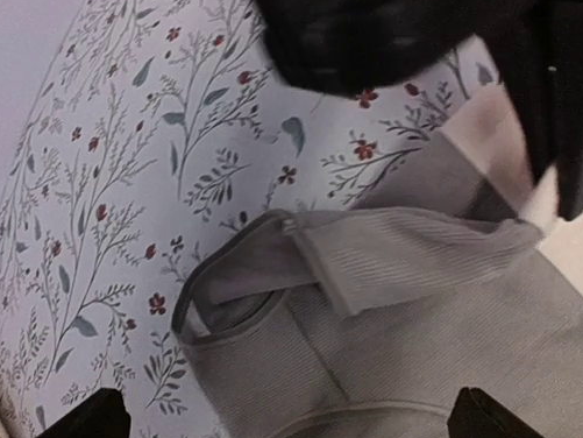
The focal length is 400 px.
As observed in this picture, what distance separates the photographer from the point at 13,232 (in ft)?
1.25

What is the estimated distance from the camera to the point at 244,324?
0.23 m

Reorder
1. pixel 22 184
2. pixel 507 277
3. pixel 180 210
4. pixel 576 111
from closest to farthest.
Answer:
pixel 576 111 < pixel 507 277 < pixel 180 210 < pixel 22 184

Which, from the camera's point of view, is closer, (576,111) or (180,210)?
(576,111)

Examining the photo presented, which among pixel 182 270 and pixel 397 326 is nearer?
pixel 397 326

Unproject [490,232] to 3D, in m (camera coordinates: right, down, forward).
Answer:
(0.070, 0.005, 0.129)

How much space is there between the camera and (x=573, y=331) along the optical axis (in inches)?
6.17

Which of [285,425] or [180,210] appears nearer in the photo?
[285,425]

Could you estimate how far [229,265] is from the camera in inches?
8.77

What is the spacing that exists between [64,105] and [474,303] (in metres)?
0.43

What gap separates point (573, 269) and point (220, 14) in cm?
31.5

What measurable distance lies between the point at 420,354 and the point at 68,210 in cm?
32.5

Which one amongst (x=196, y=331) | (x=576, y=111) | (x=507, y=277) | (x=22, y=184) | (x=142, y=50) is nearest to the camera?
(x=576, y=111)

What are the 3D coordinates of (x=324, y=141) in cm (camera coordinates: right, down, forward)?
(2.0, -4.7, 23.6)

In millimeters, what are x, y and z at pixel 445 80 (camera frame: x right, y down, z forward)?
(90, -80, 211)

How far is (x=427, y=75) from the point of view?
217 millimetres

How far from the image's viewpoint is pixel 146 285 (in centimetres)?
27.3

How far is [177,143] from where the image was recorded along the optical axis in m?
0.29

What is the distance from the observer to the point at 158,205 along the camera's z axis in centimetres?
28.4

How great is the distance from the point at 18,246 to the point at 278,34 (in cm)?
43.9

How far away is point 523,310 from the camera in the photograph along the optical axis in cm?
17.0

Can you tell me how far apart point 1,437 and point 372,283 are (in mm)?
393

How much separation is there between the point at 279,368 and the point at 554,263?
0.519 ft
